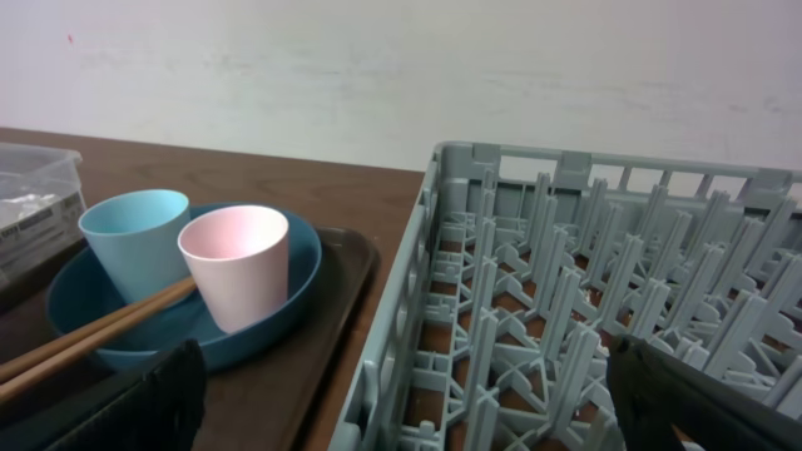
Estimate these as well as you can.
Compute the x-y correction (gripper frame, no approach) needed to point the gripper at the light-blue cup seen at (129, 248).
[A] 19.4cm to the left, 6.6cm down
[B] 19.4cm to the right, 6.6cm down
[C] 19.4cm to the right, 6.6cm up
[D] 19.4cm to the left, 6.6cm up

A

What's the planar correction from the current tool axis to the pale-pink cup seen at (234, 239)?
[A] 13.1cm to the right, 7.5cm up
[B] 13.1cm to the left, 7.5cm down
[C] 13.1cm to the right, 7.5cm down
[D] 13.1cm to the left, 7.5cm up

B

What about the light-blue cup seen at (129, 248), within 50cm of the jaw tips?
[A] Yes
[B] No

A

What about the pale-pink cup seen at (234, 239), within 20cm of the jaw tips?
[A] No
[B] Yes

A

